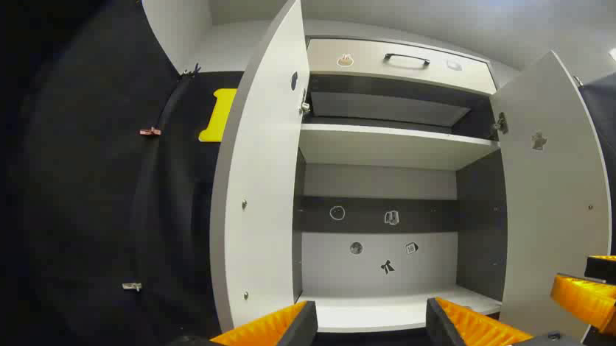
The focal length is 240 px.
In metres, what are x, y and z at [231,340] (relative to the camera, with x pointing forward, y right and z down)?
(0.089, -0.048, 0.094)

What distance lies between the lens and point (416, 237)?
24.80 inches

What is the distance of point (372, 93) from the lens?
0.593 metres

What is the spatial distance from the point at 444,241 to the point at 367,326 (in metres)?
0.420

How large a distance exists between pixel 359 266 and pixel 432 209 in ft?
1.002

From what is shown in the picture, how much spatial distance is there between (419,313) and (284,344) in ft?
1.547

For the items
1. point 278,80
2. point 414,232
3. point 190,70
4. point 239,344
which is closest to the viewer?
point 239,344

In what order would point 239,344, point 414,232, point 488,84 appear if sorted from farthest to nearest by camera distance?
1. point 414,232
2. point 488,84
3. point 239,344

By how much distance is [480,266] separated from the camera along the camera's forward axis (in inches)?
17.91

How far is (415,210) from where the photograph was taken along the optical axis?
0.653m

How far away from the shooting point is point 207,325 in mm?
783

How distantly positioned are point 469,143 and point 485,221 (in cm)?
24.2

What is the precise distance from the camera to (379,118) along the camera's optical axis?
754 millimetres

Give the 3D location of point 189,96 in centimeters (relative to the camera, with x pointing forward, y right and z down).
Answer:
(108.6, -65.6, -45.8)

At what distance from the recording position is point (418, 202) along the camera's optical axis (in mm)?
658

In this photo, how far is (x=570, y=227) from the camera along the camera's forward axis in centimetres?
18.5

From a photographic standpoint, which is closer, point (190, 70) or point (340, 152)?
point (340, 152)

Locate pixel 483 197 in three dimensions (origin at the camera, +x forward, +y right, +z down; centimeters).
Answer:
(48.8, 45.5, 6.7)

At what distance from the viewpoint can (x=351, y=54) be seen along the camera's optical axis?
545 mm

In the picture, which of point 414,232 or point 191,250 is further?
point 191,250

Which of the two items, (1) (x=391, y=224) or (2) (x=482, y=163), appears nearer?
(2) (x=482, y=163)

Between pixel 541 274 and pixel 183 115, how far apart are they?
1443 millimetres

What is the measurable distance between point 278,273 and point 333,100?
54.6 centimetres
